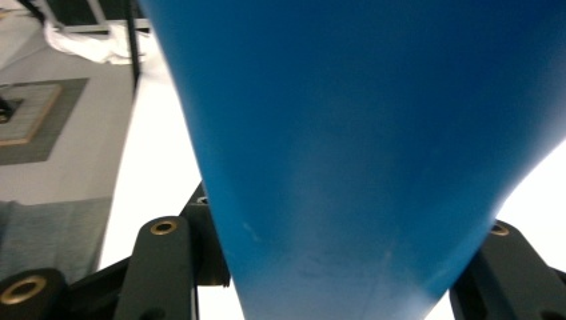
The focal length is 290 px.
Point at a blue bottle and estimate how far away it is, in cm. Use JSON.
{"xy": [361, 146], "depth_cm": 4.0}
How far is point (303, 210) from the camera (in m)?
0.049
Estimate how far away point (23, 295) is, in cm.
5.8
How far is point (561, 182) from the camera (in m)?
0.264
